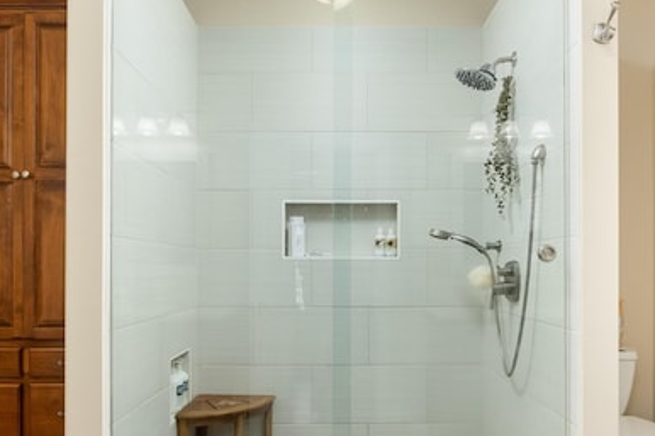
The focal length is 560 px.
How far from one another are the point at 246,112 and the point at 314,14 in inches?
16.1

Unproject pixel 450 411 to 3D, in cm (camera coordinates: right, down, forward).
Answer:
(44, 69, 194)

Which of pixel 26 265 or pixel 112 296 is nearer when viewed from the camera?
pixel 112 296

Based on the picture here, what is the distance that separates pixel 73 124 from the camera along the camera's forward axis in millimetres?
1745

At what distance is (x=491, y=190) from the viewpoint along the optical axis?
6.72 ft

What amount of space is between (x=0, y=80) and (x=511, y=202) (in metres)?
2.07

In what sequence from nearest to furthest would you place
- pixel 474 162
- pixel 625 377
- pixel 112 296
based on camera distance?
1. pixel 112 296
2. pixel 474 162
3. pixel 625 377

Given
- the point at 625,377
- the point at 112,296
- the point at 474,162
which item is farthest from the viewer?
the point at 625,377

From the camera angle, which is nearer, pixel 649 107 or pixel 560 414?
pixel 560 414

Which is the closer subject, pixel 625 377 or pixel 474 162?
pixel 474 162

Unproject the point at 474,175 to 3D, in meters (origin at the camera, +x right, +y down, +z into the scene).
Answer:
(0.53, -0.15, 2.06)

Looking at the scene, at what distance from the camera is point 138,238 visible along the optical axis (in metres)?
1.86

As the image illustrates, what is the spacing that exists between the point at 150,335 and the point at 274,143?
2.59 ft

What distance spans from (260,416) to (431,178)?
41.4 inches

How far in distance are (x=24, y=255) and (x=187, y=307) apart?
2.68 ft

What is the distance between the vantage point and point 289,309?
1914 mm

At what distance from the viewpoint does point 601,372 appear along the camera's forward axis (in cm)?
170

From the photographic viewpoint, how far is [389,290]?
1.97 metres

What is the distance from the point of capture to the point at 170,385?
75.4 inches

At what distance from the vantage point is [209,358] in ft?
6.34

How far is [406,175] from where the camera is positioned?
6.73ft

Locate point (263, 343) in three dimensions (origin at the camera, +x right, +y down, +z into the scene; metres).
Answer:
(-0.22, 0.44, 1.92)

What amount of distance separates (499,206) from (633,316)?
1.46 meters
